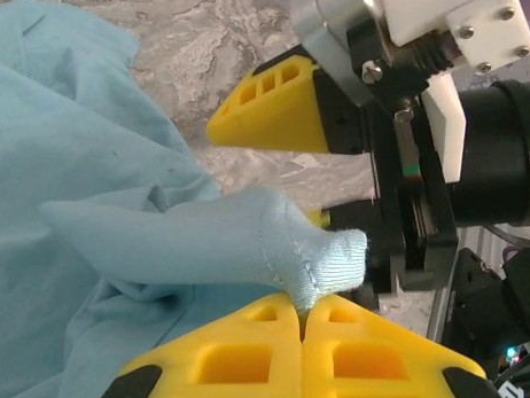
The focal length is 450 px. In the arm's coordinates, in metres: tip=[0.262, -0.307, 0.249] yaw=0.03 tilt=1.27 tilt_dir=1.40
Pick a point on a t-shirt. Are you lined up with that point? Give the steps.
T-shirt: pixel (60, 174)
Where the gripper would land if lowered straight down: (301, 321)
Gap right in the picture ≈ -0.065 m
Gap up in the picture ≈ 0.161 m
Picture right, in the arm's axes = (cos(yaw), sin(yaw)) = (cos(0.03), sin(0.03)) = (1.000, 0.030)
Picture up, in the arm's axes = (-sin(yaw), cos(yaw)) = (-0.030, 1.000)
Move = gap right × picture right + gap up × picture up = -0.065 × (1.000, 0.030) + 0.161 × (-0.030, 1.000) = (-0.070, 0.159) m
New position = tip + move = (0.262, -0.307) + (-0.070, 0.159) = (0.192, -0.148) m
Length of the move = √((-0.070)² + 0.159²) = 0.174 m
Lined up (within 0.02 m)? 0.174 ≥ 0.02, so no
